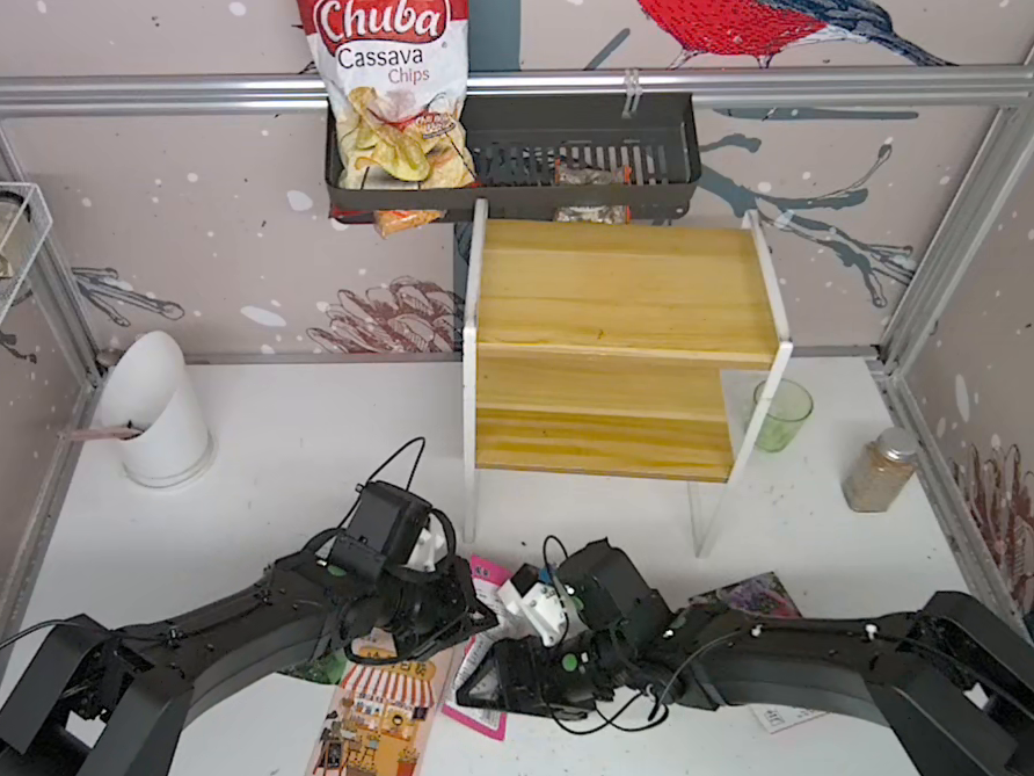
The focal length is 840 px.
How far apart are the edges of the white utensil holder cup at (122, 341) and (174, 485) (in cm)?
19.1
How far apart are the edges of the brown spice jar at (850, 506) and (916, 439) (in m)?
0.118
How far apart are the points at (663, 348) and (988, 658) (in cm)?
37.3
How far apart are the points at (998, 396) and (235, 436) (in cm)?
100.7
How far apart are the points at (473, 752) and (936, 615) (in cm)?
49.8
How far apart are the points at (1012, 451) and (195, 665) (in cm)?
99.3
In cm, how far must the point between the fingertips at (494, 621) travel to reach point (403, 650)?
10.9
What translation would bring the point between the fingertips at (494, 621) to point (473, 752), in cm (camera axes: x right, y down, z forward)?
-2.2, 13.3, -0.7
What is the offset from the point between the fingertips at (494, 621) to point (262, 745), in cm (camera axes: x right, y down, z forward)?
-23.9, 12.6, -0.8
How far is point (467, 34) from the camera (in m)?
0.856
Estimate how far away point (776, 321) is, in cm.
76.5
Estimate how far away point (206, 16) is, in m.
0.917
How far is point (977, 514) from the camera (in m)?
1.099
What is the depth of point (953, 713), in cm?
47.3
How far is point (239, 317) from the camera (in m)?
1.232
